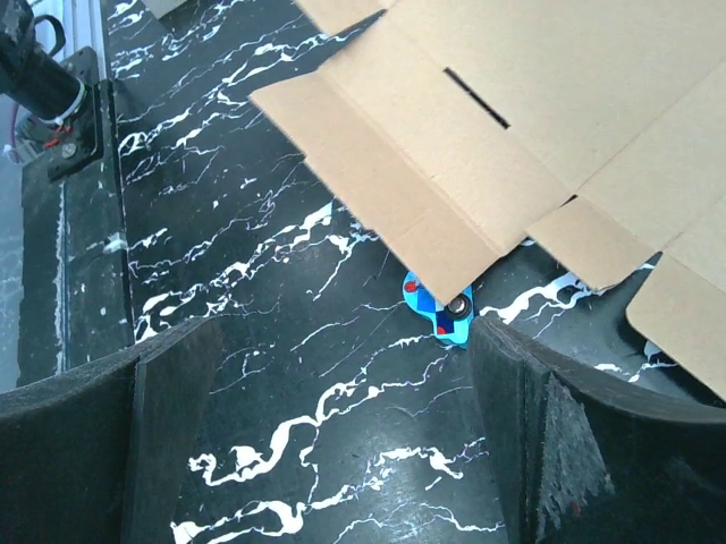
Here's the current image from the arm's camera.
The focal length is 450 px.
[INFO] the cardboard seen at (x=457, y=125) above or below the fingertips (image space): above
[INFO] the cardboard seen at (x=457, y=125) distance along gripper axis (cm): 18.3
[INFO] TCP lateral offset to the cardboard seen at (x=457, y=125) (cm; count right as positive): 7.4
